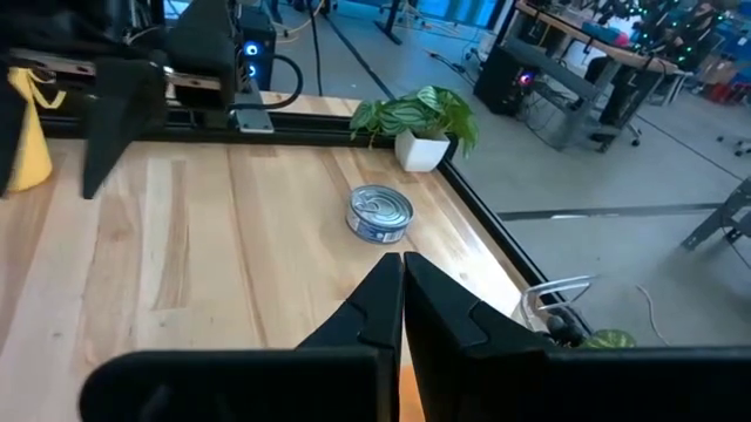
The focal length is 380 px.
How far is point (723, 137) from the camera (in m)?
4.82
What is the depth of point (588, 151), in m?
3.35
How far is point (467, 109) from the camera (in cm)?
58.6
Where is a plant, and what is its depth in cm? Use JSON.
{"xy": [431, 111], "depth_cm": 56.8}
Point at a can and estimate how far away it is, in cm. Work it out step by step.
Location: (379, 212)
Edges: (348, 207), (409, 222)
Span in pixels = sqrt((409 - 348)^2 + (222 - 207)^2) = 63 px
Physical span ≈ 7.9 cm
Distance from the camera = focal length * physical span / span in pixels = 380 * 7.9 / 63 = 47.7 cm
